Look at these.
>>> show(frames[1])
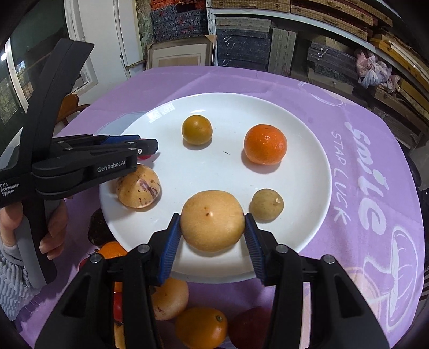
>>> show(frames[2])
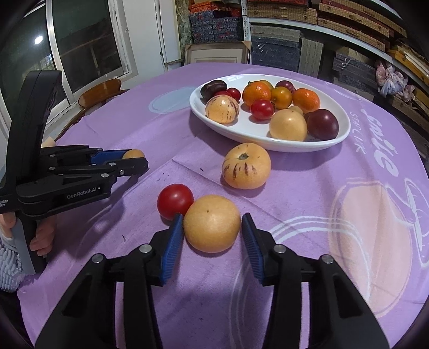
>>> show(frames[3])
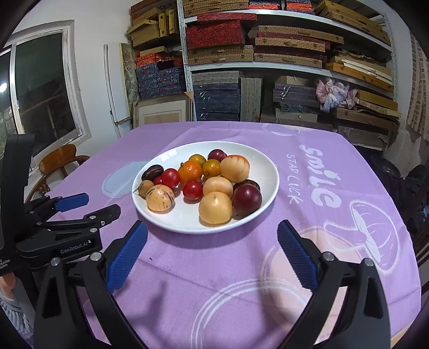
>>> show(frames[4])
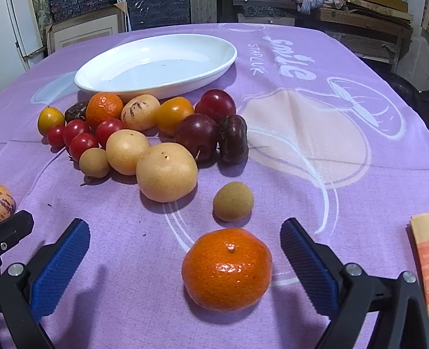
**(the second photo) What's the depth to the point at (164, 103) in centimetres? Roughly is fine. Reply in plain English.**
33 cm.

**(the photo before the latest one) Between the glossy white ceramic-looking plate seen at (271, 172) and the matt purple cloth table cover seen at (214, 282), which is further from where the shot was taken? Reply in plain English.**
The glossy white ceramic-looking plate is further.

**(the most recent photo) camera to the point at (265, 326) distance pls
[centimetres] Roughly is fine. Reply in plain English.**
It's roughly 11 cm from the lens.

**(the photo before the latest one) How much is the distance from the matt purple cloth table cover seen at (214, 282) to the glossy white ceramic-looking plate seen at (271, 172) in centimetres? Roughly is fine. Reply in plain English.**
The distance is about 20 cm.

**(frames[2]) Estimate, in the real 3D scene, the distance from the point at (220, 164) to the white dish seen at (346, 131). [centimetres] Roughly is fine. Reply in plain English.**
Looks like 17 cm.

